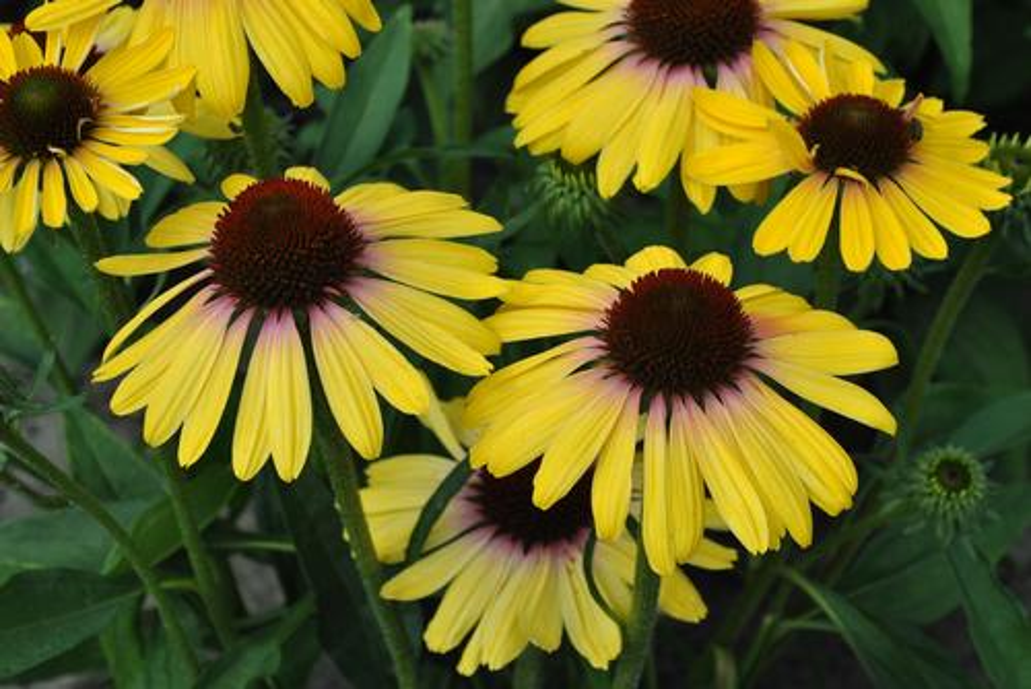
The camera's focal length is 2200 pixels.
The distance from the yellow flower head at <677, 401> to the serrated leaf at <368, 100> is 8.6 inches.
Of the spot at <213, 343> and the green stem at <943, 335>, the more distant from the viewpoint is the green stem at <943, 335>.
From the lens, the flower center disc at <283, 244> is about 17.3 inches away.
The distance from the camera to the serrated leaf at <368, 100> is 24.7 inches.
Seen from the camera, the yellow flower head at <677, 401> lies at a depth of 17.3 inches.
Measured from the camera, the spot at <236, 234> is 17.7 inches away.
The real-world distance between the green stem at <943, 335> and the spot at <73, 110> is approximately 8.5 inches.
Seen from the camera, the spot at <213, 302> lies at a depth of 17.7 inches.
